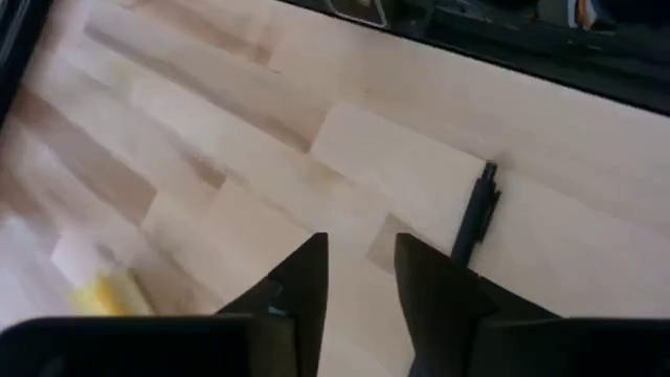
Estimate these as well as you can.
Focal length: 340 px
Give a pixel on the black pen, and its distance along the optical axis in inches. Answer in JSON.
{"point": [474, 216], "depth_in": 6.8}
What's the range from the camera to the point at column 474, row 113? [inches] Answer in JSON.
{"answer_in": 7.2}
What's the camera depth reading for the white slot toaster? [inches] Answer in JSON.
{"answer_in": null}
